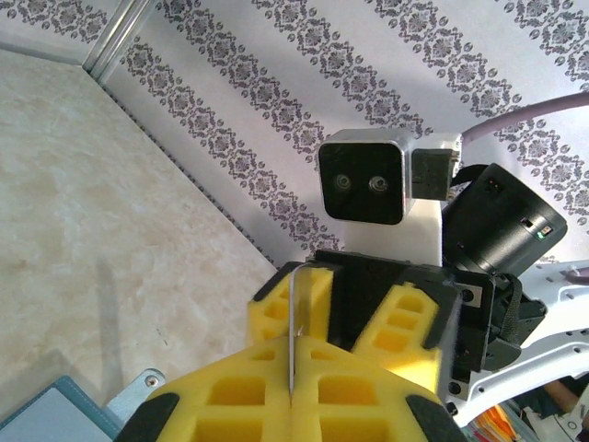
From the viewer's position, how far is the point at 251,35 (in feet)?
2.223

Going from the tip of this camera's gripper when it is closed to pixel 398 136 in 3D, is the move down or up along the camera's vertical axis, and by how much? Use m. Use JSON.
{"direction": "up", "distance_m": 0.073}

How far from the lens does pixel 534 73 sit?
584mm

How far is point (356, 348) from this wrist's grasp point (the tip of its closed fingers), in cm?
3.5

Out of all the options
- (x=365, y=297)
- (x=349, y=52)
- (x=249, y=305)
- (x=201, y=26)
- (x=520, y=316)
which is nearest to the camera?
(x=249, y=305)

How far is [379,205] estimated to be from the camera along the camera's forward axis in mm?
172

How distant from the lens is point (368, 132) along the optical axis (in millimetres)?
173

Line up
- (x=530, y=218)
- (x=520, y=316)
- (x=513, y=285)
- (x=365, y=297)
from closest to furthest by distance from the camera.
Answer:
(x=365, y=297) → (x=530, y=218) → (x=513, y=285) → (x=520, y=316)

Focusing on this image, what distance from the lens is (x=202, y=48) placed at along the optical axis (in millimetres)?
704

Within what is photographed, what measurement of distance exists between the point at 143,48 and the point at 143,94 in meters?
0.090

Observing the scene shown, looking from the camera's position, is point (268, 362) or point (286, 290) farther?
point (286, 290)

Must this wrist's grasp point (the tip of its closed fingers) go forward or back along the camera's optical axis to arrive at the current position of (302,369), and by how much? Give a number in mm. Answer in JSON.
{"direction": "back", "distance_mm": 21}

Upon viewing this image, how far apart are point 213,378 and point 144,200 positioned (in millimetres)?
509

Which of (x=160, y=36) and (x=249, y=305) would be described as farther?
(x=160, y=36)

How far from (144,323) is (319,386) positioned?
35.6 centimetres

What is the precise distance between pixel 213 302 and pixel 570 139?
0.616 metres

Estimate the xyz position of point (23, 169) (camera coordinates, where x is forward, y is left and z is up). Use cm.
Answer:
(40.6, 30.0, 6.1)

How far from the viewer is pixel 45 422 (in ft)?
0.822

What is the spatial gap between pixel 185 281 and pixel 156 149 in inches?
12.33

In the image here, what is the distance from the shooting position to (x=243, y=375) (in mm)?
71

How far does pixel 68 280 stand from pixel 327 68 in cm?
54.1

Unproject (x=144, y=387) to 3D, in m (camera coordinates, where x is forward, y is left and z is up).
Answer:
(0.298, 0.119, -0.135)

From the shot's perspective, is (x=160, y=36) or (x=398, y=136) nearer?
(x=398, y=136)

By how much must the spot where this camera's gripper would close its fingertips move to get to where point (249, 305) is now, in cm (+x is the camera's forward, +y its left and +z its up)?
(5.9, 1.7, 0.0)

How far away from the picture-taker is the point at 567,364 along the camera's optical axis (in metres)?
0.376

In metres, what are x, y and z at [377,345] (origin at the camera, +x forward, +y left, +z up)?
(0.121, -0.030, -0.041)

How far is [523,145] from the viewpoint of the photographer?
59.8 centimetres
